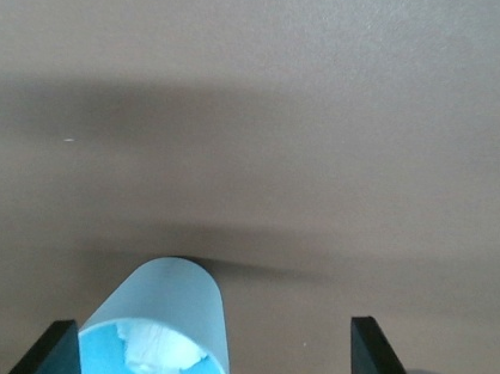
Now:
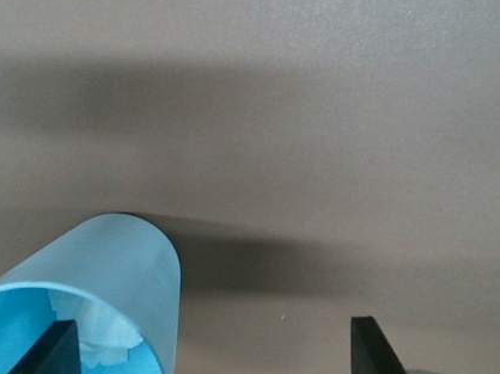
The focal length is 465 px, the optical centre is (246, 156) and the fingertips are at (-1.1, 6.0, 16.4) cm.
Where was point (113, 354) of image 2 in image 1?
[168, 373]
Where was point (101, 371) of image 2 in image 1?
out of view
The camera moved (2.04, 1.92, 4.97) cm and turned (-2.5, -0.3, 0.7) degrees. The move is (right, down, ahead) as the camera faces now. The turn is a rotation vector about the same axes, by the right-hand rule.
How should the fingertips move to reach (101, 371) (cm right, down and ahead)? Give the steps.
Same point in image 1: out of view, so can't triangulate
Depth by eye: about 19.5 cm
Right of the camera = (x - centre x) * depth / focal length = (101 - 246) * 19.5 / 465 = -6.1 cm
Down from the camera = (y - centre y) * depth / focal length = (371 - 156) * 19.5 / 465 = 9.0 cm
From the fingertips = (right, down, depth) - fingertips = (-6.1, 9.0, 19.5) - (-1.1, 6.0, 16.4) = (-5.0, 3.0, 3.1) cm
Between the fingers? no
